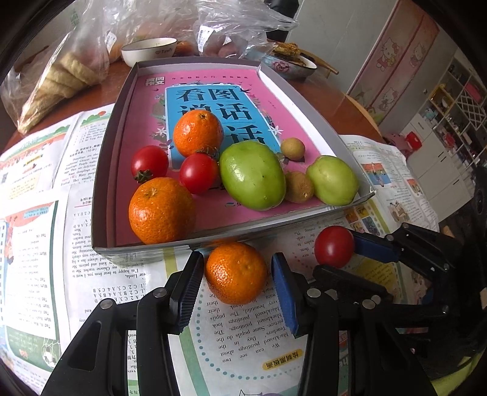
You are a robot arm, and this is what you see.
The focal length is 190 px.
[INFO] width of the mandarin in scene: 3.8 centimetres
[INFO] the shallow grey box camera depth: 10.4 centimetres
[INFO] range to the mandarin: 9.8 centimetres
